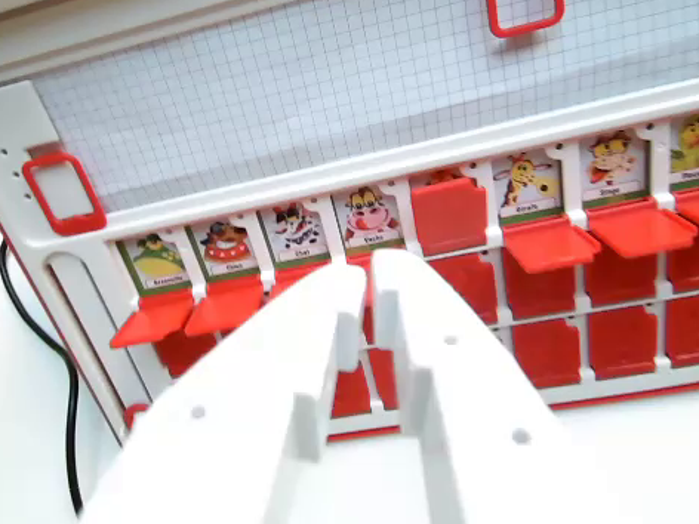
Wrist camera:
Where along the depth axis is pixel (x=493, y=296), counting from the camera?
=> In this image, the depth of pixel (x=493, y=296) is roughly 22.3 centimetres.
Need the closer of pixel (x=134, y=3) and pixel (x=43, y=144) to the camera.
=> Looking at pixel (x=134, y=3) and pixel (x=43, y=144), what sits nearer the lens is pixel (x=134, y=3).
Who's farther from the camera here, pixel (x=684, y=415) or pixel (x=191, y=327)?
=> Between pixel (x=684, y=415) and pixel (x=191, y=327), the object deeper in the scene is pixel (x=684, y=415).
